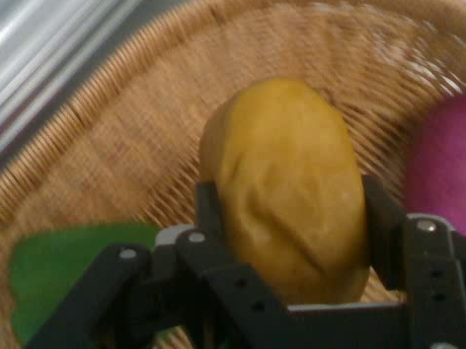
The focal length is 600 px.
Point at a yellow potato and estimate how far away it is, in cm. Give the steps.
Location: (288, 186)
Edge pixels: (225, 217), (359, 175)
Size in the image = sqrt((359 - 225)^2 + (217 - 175)^2) = 140 px
Physical size ≈ 3.9 cm
Depth = focal length * physical size / size in the image = 600 * 3.9 / 140 = 16.7 cm
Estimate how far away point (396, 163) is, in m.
0.335
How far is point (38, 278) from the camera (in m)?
0.284
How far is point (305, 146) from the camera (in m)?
0.170
